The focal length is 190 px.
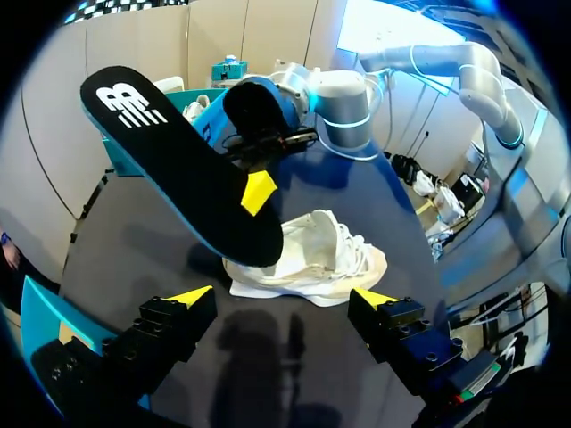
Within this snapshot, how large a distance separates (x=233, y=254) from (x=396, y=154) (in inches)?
101.62

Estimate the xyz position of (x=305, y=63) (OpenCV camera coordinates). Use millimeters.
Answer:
(244, -1699, 1542)

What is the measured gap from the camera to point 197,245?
0.335 metres

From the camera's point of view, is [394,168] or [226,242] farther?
[394,168]

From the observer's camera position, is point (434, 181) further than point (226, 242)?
Yes

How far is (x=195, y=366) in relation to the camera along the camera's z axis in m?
0.204

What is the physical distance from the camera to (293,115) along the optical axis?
0.226 meters

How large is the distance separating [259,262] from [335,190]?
14.38 inches

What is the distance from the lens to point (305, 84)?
0.882 ft

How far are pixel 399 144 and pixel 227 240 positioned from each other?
103.71 inches

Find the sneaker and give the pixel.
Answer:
[312, 264]

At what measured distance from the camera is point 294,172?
1.651 ft

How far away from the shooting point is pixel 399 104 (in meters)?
1.624

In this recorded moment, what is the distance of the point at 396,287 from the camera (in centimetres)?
33.3

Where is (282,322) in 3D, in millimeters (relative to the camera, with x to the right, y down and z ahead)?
(-2, 169, 275)

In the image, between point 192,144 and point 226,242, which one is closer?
point 192,144

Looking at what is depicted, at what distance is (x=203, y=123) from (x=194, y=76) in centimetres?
240.3

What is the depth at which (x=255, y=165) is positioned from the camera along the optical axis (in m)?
0.193
